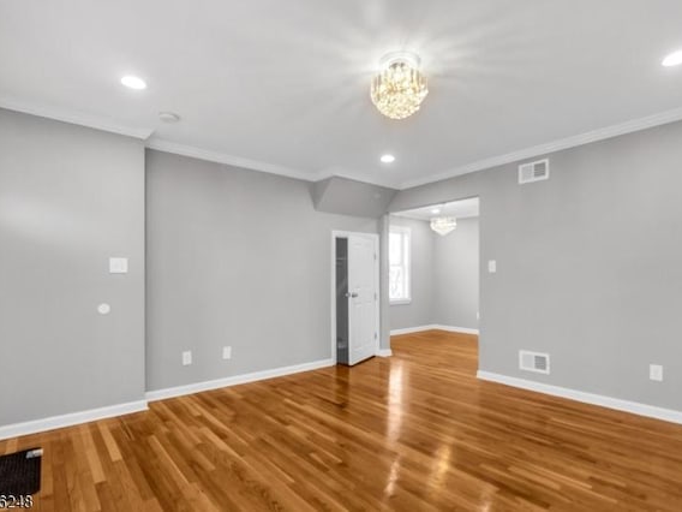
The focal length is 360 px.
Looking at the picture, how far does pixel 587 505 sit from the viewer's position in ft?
6.58

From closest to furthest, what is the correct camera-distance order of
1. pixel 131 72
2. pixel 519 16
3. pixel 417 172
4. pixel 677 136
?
1. pixel 519 16
2. pixel 131 72
3. pixel 677 136
4. pixel 417 172

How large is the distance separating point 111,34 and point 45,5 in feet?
1.00

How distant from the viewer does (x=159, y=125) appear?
354 centimetres

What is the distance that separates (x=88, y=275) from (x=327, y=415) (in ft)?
8.44

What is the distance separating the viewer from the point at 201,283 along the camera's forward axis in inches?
167

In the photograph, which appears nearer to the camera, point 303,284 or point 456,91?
point 456,91

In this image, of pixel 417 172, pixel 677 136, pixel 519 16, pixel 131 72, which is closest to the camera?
pixel 519 16

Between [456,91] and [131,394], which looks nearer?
[456,91]

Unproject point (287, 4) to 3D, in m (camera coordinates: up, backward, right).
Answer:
(1.34, -1.91, -0.28)

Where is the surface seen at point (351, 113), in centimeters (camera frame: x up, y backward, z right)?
(129, -323, 10)

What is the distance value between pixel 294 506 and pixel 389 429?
1.22m

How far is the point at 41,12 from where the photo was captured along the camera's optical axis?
2013mm

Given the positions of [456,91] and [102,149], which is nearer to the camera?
[456,91]

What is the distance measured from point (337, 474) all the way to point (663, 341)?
3195 millimetres

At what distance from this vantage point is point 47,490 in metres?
2.28

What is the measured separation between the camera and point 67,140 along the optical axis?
3319mm

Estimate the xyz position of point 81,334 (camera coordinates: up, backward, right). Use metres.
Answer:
(-0.71, -3.31, -2.36)

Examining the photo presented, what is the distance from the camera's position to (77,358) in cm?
329

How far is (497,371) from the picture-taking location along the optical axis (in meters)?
4.42

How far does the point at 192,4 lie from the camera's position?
1.92 m

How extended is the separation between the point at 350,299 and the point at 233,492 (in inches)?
134

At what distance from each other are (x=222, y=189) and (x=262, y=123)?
129 centimetres
